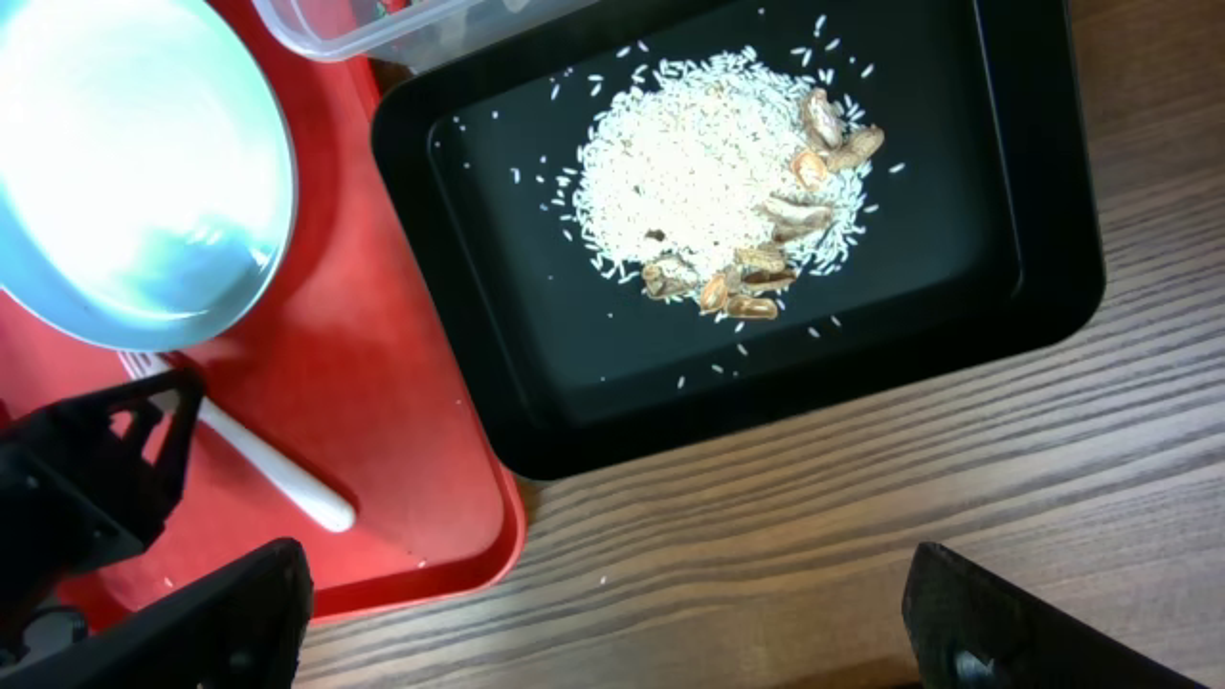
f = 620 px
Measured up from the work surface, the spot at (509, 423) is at 0.017 m.
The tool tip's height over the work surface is 0.218 m.
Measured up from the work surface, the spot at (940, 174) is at 0.000 m.
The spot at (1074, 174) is 0.034 m above the work surface.
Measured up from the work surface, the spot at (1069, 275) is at 0.026 m.
